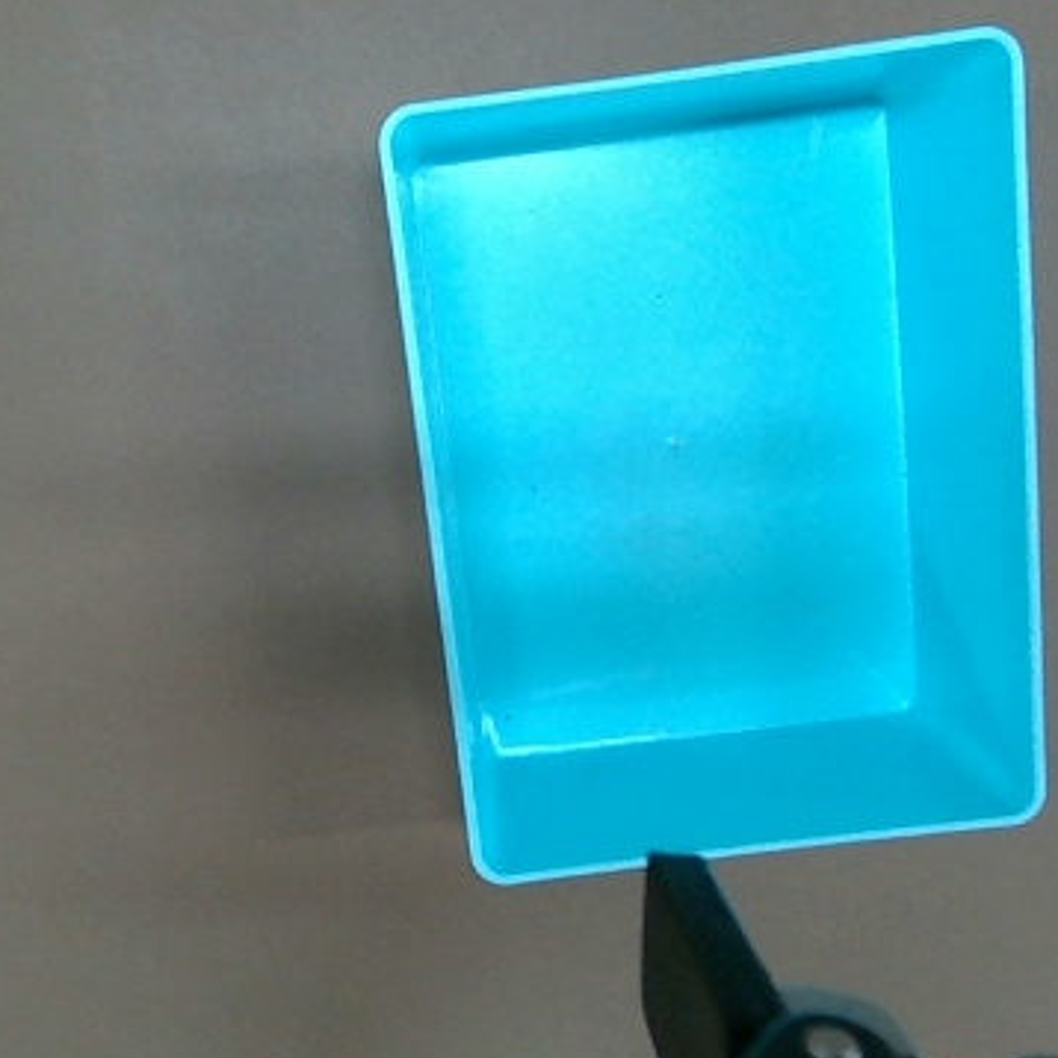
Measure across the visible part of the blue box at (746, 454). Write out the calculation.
True size ≈ 25.8 cm
Opposite edges: (427, 492), (1032, 421)
Apparent size = sqrt((1032 - 427)^2 + (492 - 421)^2) = 609 px
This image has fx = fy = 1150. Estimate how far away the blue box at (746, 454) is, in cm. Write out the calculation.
Distance = focal length * true size / apparent size = 1150 * 25.8 / 609 = 48.7 cm
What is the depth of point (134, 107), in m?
0.519
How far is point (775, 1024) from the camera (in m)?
0.112
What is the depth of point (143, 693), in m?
0.569
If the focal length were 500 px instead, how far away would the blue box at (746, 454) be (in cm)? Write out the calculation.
Distance = focal length * true size / apparent size = 500 * 25.8 / 609 = 21.2 cm
